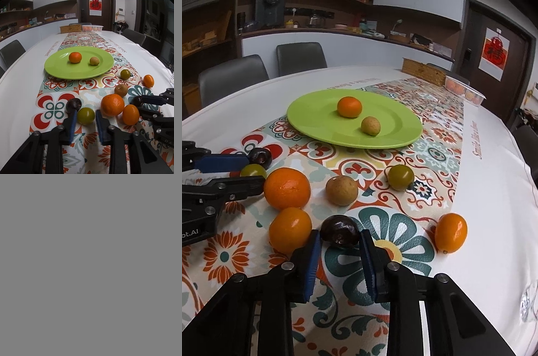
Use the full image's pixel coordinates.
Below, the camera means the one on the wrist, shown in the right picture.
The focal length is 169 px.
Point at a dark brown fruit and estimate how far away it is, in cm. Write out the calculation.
Pixel: (339, 230)
Edge pixels: (320, 230), (359, 232)
Apparent size = √((359 - 320)² + (232 - 230)²) = 39 px
Real size ≈ 2.8 cm
Depth = focal length × real size / apparent size = 169 × 2.8 / 39 = 12.1 cm
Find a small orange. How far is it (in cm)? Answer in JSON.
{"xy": [451, 232], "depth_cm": 11.6}
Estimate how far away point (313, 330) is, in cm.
8.5
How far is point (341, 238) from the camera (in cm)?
11.4
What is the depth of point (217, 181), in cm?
10.2
